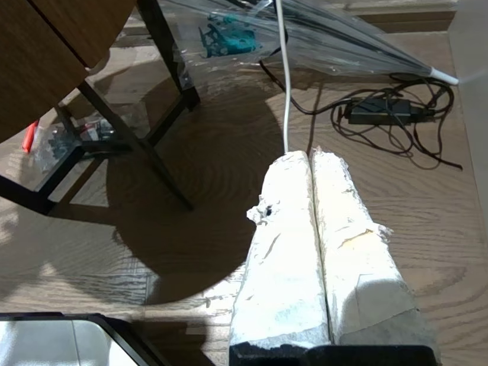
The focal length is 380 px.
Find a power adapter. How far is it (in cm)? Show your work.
Pixel: (371, 112)
Endpoints: (346, 111), (429, 111)
Size in pixels = 429 − 346 = 83 px
Physical size ≈ 15.7 cm
Depth = focal length × physical size ÷ size in pixels = 380 × 15.7 ÷ 83 = 71.9 cm
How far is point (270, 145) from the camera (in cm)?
72.1
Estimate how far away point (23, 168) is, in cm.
74.1
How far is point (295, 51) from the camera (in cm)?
69.5
